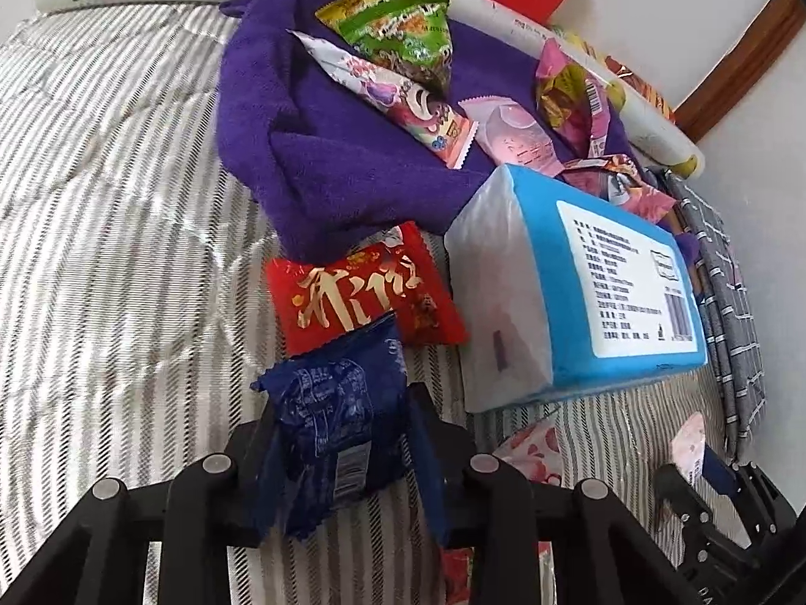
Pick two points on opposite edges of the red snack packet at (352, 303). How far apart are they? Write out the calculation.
True size ≈ 6.7 cm
Opposite edges: (278, 323), (443, 280)
Size in the image = √((443 - 278)² + (323 - 280)²) = 171 px
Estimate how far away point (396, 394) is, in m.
0.108
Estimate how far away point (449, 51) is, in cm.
17.0
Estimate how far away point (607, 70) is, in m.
0.286
